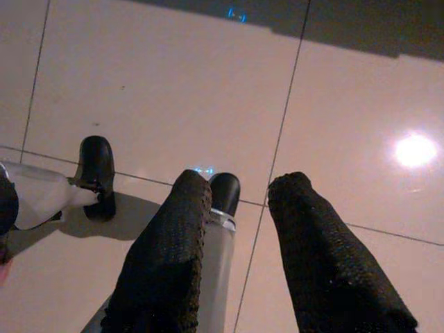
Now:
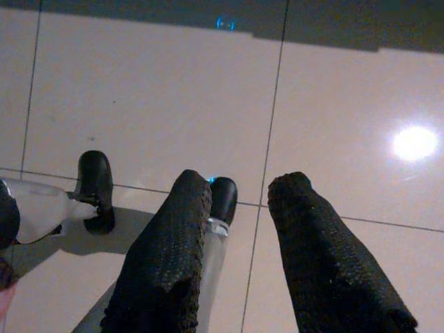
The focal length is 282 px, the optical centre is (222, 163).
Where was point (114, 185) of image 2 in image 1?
[116, 173]
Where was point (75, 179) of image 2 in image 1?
[76, 163]
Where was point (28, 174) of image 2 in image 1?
[29, 155]
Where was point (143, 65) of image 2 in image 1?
[154, 52]
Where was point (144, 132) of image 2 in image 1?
[151, 121]
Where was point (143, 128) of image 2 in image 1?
[150, 117]
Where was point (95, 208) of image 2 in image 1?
[96, 195]
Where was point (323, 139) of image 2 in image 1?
[333, 143]
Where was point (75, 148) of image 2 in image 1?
[78, 132]
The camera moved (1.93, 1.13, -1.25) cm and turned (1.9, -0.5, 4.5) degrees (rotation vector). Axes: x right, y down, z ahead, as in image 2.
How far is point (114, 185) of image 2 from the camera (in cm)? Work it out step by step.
Match in image 1: (116, 173)
Lens distortion: small
Without the rotation = (116, 173) rotated by (-1.9, 0.5, -4.5) degrees = (120, 191)
Shift in x = 120 - 114 = 6 px, too small to triangulate
Depth ≈ 65.3 cm
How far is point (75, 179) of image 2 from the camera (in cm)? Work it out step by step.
Match in image 1: (76, 163)
Lens distortion: small
Without the rotation = (76, 163) rotated by (-1.9, 0.5, -4.5) degrees = (80, 184)
Shift in x = 80 - 75 = 5 px, too small to triangulate
Depth ≈ 66.1 cm
